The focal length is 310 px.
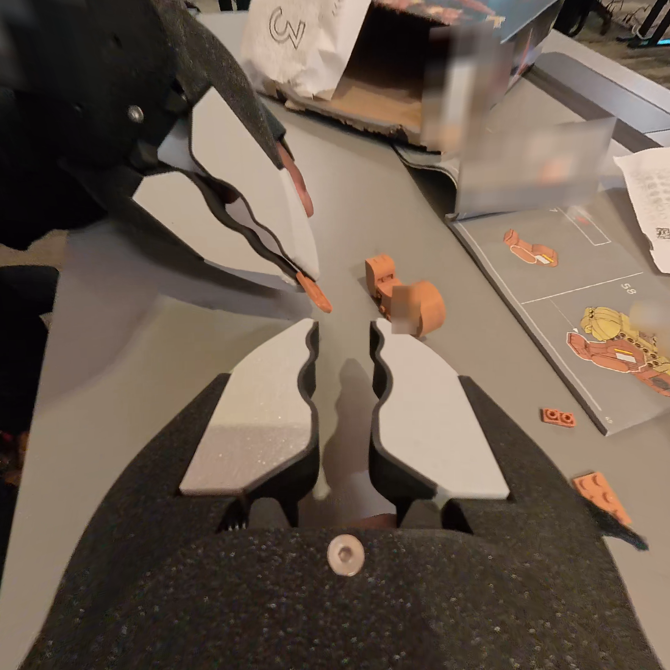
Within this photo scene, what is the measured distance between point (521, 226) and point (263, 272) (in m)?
0.23

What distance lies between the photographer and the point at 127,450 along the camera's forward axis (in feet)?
0.53

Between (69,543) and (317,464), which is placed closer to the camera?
(317,464)

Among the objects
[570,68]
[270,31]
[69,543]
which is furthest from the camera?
[570,68]

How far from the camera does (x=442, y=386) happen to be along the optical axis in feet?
0.29

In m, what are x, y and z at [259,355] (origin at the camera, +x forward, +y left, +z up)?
(0.103, 0.025, -0.007)

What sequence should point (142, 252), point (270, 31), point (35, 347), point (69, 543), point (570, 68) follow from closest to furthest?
point (69, 543) → point (35, 347) → point (142, 252) → point (270, 31) → point (570, 68)

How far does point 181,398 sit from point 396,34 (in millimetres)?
553

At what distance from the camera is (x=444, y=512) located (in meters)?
0.06

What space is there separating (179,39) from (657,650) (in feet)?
1.05

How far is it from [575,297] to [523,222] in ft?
0.27

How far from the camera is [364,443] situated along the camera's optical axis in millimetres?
164

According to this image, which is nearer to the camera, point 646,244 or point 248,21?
point 646,244

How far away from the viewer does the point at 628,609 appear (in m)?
0.04

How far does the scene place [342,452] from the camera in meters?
0.16

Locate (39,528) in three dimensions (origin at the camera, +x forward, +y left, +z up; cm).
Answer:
(14.2, 13.5, -9.0)

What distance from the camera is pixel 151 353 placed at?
0.19m

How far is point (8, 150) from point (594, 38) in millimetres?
5097

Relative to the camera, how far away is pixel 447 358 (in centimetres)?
19.3

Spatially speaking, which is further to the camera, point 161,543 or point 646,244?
point 646,244

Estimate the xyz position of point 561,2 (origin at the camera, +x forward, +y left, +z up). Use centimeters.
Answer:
(40.2, -29.7, 43.1)

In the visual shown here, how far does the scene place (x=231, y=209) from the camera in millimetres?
278

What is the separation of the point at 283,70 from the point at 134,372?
373 millimetres
